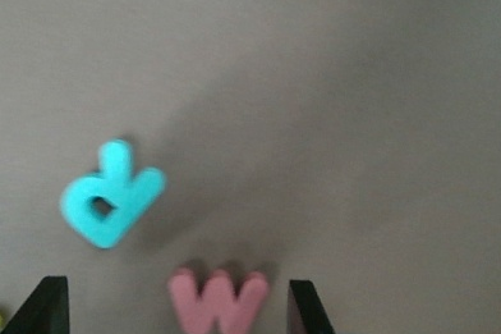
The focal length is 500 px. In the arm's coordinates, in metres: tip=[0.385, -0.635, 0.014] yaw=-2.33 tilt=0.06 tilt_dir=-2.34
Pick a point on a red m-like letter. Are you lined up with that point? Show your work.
Red m-like letter: pixel (219, 301)
Going straight down, the gripper lands at: (177, 289)
Gap right in the picture ≈ 0.015 m
Gap up in the picture ≈ -0.005 m
Picture right, in the arm's axes = (cos(yaw), sin(yaw)) = (cos(-2.33), sin(-2.33)) = (-0.688, -0.725)
Picture up, in the arm's axes = (-sin(yaw), cos(yaw)) = (0.725, -0.688)
Move = gap right · picture right + gap up · picture up = 0.015 · (-0.688, -0.725) + (-0.005) · (0.725, -0.688) = (-0.014, -0.007) m
Target = tip + move = (0.385, -0.635) + (-0.014, -0.007) = (0.371, -0.642) m
Distance to move = √((-0.014)² + (-0.007)²) = 0.016 m
Lined up (within 0.02 m)? 0.016 < 0.02, so yes
